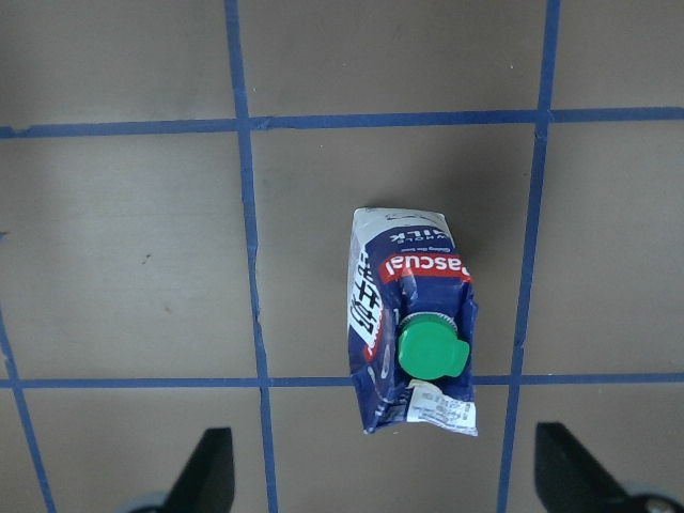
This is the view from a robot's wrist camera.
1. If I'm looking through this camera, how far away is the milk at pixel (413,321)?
Close to 24.7 centimeters.
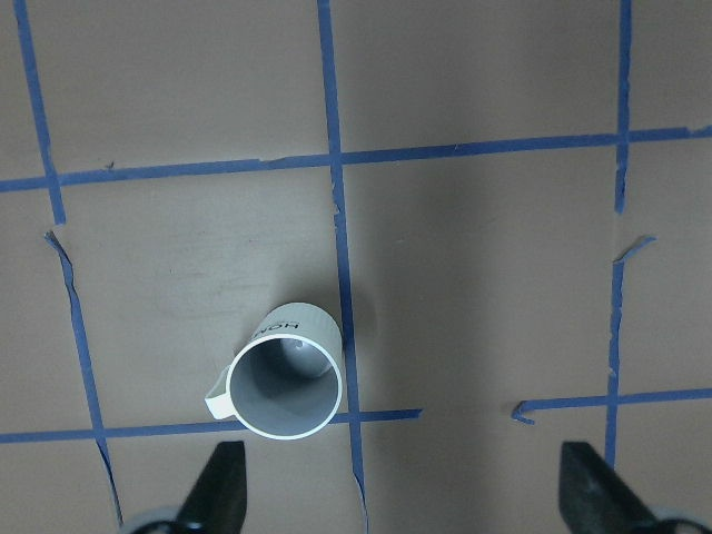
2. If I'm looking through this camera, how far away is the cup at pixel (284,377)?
Close to 46.7 centimeters.
